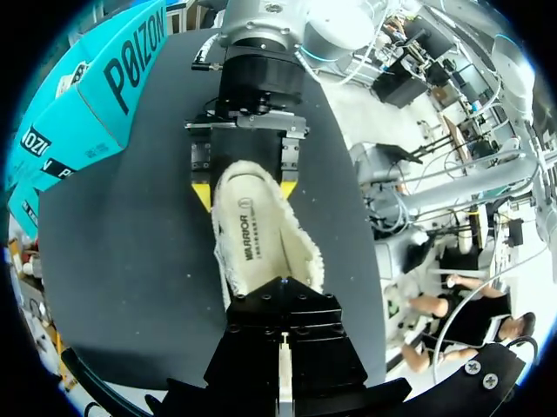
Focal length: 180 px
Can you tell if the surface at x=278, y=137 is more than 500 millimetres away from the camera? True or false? false
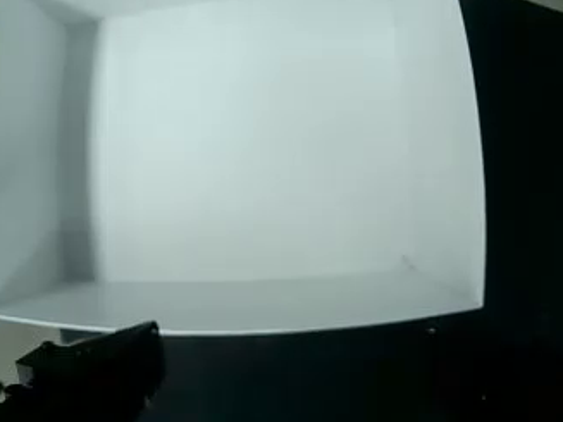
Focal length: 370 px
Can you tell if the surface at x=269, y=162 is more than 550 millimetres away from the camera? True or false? false
